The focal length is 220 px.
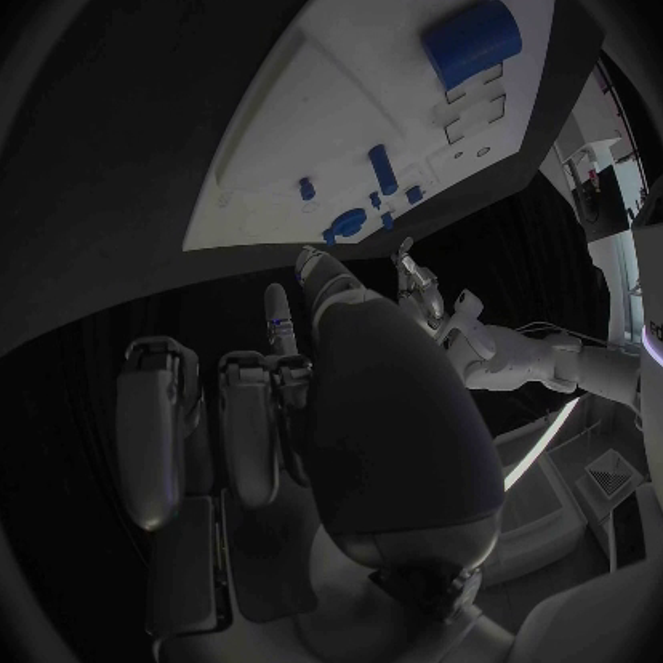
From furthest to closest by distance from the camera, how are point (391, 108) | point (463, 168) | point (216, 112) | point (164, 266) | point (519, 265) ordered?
point (519, 265) → point (463, 168) → point (164, 266) → point (391, 108) → point (216, 112)

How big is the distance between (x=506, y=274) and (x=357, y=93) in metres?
1.31

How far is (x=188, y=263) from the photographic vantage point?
0.26 m

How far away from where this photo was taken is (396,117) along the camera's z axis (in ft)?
0.52

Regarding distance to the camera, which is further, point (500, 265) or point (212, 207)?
point (500, 265)

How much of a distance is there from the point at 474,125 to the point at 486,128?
52 mm

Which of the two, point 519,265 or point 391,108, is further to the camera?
point 519,265

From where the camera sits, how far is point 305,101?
0.347 ft

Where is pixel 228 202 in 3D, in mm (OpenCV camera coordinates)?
(-102, -103, 185)

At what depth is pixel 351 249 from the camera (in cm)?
57.2

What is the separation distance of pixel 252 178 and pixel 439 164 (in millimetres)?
253

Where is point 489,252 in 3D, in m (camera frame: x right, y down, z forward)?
(0.891, -0.361, 0.997)

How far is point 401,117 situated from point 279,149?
117 mm

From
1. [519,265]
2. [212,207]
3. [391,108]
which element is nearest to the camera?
[391,108]

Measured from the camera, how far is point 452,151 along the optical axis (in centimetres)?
22.0

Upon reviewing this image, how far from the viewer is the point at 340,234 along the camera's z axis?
36.2 centimetres

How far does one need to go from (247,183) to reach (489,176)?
1.593 ft

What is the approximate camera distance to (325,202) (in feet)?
0.89

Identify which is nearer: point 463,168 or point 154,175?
point 154,175

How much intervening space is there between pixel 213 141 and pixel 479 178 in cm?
47.7

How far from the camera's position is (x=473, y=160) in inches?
10.01

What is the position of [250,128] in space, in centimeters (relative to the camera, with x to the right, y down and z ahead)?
(-5.1, -10.3, 10.8)

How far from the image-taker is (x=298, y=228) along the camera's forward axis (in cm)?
31.4
